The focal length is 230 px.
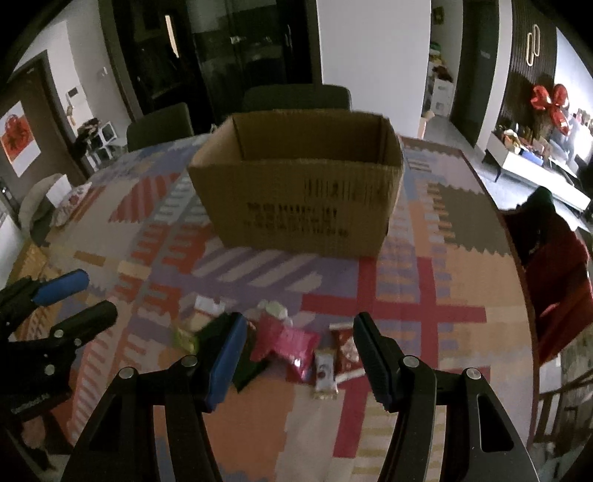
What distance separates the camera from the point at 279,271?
31.1cm

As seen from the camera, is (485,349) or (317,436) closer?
(317,436)

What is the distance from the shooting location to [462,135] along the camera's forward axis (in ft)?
6.954

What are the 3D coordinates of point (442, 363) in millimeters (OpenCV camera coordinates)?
(172, 130, 215)

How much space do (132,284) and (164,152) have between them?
0.523m

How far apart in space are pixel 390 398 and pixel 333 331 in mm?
189

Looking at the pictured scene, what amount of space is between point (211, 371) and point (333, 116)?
1.071 feet

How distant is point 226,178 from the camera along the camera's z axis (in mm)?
227

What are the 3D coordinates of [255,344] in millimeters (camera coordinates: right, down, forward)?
(-51, 100, 241)

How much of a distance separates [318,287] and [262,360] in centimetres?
11.6

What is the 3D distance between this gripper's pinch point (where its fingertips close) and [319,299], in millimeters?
157

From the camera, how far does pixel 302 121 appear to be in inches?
11.55

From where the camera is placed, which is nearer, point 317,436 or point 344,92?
point 317,436

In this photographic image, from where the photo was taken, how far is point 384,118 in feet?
0.841

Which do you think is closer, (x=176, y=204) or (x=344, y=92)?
(x=176, y=204)

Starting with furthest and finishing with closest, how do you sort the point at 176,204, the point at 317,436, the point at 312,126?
the point at 176,204 → the point at 312,126 → the point at 317,436

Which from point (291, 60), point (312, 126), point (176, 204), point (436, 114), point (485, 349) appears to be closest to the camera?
point (485, 349)

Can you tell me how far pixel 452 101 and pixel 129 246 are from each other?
3836mm

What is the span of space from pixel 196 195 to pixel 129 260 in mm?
193

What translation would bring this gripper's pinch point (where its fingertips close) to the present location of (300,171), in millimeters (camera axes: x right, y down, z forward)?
(-1, -115, 75)

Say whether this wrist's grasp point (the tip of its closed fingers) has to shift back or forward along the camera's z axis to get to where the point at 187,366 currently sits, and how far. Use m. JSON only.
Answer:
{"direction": "back", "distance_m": 0.061}

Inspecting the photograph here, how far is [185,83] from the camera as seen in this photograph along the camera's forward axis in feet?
4.098

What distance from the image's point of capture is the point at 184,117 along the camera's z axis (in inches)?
26.86

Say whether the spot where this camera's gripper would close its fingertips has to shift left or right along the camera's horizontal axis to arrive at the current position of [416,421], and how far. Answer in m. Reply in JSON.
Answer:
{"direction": "right", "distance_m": 0.031}

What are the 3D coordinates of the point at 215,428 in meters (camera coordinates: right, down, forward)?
(-0.097, 0.200, 0.194)

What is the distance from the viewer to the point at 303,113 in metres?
0.283

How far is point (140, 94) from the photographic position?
1197 mm
